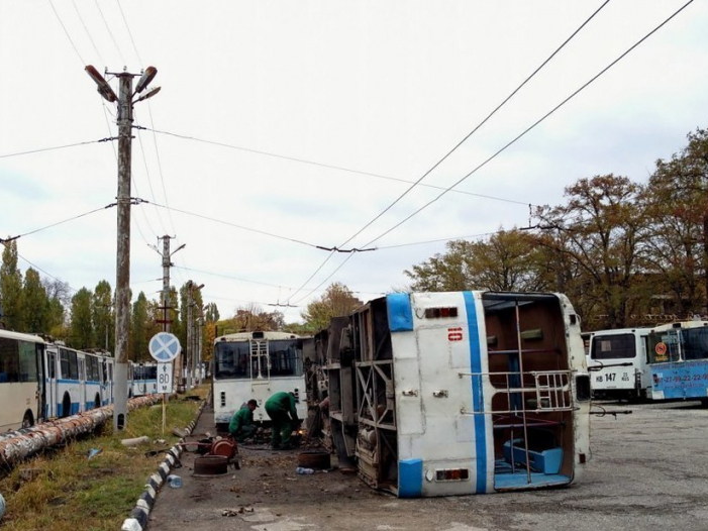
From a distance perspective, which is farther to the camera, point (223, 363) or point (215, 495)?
point (223, 363)

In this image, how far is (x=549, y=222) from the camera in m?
40.4

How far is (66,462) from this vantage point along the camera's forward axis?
36.6 feet

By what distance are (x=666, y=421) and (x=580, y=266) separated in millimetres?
23524

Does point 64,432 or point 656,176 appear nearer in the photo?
point 64,432

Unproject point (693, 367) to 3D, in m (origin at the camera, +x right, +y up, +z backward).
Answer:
(10.81, -3.27, -24.15)

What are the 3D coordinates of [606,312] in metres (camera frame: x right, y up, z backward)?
(14.12, -2.63, -42.27)

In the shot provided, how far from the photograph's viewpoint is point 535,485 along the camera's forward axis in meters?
9.06

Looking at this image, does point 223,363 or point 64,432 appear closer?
point 64,432

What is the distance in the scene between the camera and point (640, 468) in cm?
1070

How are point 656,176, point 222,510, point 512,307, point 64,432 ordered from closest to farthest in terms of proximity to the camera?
point 222,510 → point 512,307 → point 64,432 → point 656,176

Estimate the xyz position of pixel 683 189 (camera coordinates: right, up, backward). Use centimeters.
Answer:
(1483, 343, -3413)

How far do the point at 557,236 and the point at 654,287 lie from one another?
6442mm

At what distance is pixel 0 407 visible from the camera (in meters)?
15.6

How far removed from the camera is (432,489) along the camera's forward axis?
8.73 meters

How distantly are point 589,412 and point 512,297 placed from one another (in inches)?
68.8

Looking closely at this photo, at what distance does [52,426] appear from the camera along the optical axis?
14559mm

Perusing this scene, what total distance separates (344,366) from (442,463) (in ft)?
9.88

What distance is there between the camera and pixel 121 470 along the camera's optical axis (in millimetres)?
11013

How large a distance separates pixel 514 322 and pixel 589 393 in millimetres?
1810

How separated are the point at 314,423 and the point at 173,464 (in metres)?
4.11

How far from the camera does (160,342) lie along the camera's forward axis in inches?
643

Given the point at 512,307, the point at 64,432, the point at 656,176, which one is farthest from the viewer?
the point at 656,176
